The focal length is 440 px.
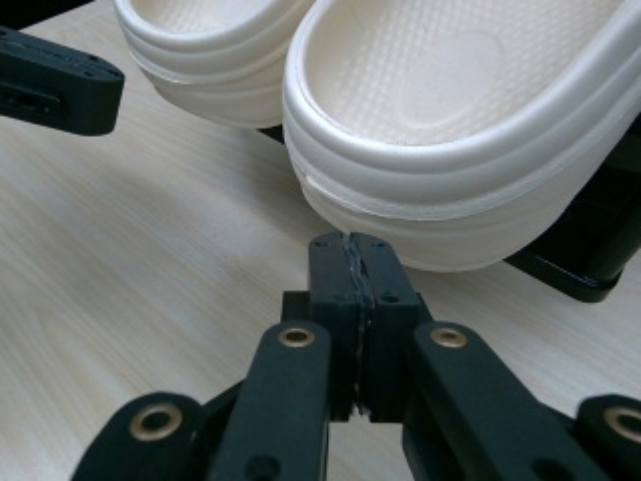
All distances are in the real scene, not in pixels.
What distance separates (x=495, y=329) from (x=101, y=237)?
8.68 inches

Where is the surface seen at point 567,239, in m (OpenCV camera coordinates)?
(0.130, 0.000, 0.232)

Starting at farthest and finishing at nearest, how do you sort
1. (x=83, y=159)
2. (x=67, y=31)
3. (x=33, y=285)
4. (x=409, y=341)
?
(x=67, y=31) → (x=83, y=159) → (x=33, y=285) → (x=409, y=341)

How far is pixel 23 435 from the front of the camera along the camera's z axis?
18.0cm

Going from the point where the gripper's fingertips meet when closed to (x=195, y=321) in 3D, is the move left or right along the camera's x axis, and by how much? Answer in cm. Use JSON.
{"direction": "left", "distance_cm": 6.8}

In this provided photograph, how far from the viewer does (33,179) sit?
0.921 ft

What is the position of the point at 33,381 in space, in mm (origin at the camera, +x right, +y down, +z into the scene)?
(-132, 65, 195)

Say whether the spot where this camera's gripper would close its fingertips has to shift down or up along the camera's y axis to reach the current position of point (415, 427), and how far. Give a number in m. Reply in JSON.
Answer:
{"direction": "down", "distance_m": 0.025}

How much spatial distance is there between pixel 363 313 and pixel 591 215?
0.706 feet

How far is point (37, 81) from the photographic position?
13.8 centimetres

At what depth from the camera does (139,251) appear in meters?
0.243

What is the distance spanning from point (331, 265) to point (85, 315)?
0.582ft

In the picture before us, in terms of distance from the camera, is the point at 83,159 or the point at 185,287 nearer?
the point at 185,287

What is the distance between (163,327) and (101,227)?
8.4 cm

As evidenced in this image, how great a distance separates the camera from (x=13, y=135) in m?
0.310

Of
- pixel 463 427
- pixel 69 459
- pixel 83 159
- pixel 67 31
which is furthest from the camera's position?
pixel 67 31

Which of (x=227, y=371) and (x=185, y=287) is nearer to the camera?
(x=227, y=371)

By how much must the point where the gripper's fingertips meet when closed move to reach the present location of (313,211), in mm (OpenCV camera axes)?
(-10, -24, 150)

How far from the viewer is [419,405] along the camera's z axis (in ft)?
0.240

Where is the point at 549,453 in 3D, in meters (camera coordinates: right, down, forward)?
(0.025, 0.024, 0.049)

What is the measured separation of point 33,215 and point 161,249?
90 millimetres

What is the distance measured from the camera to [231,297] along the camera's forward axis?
0.224 meters

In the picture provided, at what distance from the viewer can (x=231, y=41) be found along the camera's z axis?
159 mm

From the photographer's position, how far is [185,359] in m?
0.203

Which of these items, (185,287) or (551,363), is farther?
(185,287)

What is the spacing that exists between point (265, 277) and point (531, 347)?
5.31 inches

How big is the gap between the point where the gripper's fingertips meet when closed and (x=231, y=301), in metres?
0.124
